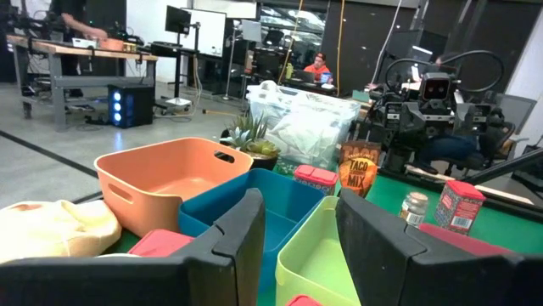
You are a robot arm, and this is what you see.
Question: what depth is the point at <350, 229> at
[inches] Reply in plain English.
Answer: About 3.5 in.

Question: what depth is the point at <50, 24> at
[inches] Reply in plain English.
Answer: About 96.6 in.

Question: what depth is the point at <324, 32> at
[inches] Reply in plain English.
Answer: About 151.6 in.

Question: what depth is the point at <216, 252> at
[inches] Reply in plain English.
Answer: About 2.4 in.

Question: what depth is the point at <388, 249> at
[inches] Reply in plain English.
Answer: About 2.6 in.

Question: what depth is the point at <428, 289> at
[inches] Reply in plain English.
Answer: About 2.0 in.

Question: How much is the distance from the point at <428, 289> to the point at <50, 24>? [inches] Reply in plain English.
Answer: Approximately 133.0 in.

Question: If I drew a straight line from the point at <324, 32> to the point at <216, 252>, how long would it be? [inches] Reply in plain English.
Answer: I'd say 166.9 in.

